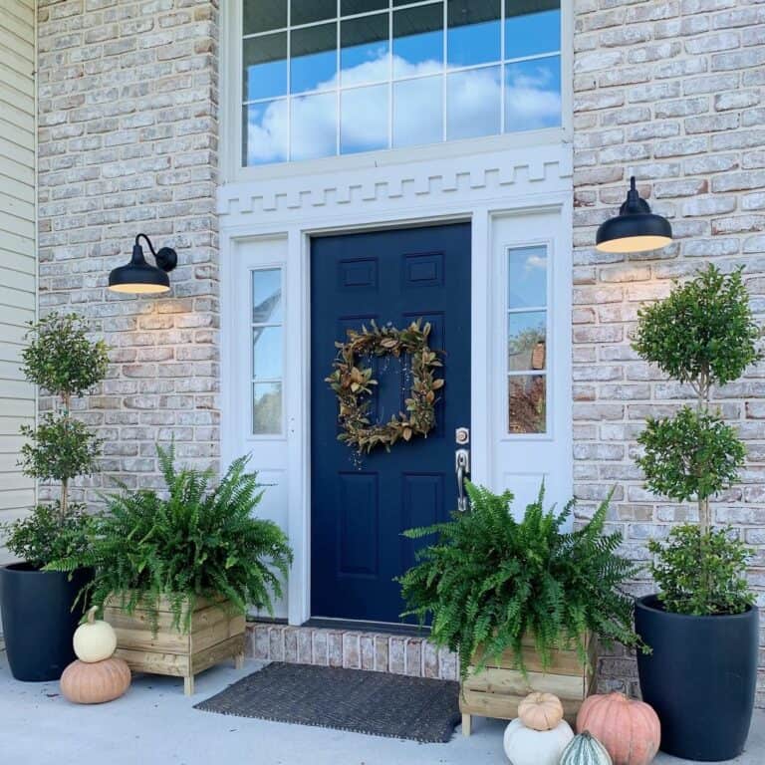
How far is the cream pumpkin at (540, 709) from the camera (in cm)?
265.4
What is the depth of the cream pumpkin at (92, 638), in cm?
328.3
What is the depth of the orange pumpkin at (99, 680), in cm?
324.0
